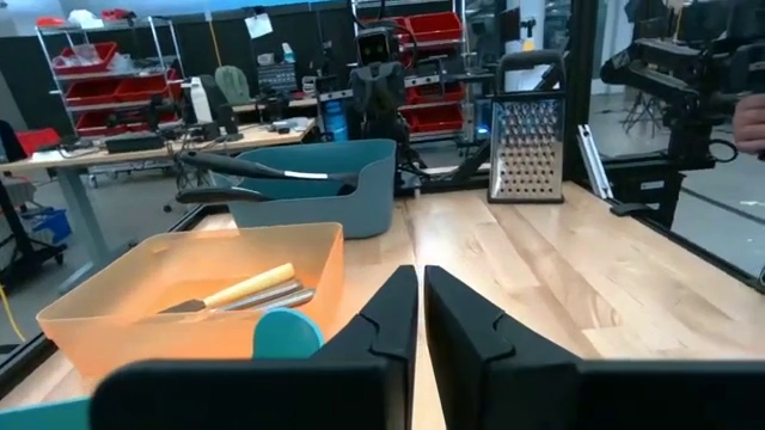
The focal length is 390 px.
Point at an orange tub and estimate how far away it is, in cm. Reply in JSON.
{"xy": [102, 323], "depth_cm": 32.5}
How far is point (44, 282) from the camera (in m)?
2.717
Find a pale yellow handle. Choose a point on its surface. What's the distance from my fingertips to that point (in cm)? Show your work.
Where the fingertips would meet: at (421, 286), depth ~ 11.0 cm
Pale yellow handle: at (280, 274), depth ~ 47.6 cm
Ahead = object depth - fingertip depth = 47.6 - 11.0 = 36.6 cm
Right of the fingertips ~ -14.0 cm
Down from the fingertips ~ 4.9 cm
Total distance = sqrt(ahead**2 + right**2 + down**2) = sqrt(36.6**2 + (-14.0)**2 + 4.9**2) = 39.5 cm
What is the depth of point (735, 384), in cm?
3.5
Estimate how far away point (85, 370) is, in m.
0.364
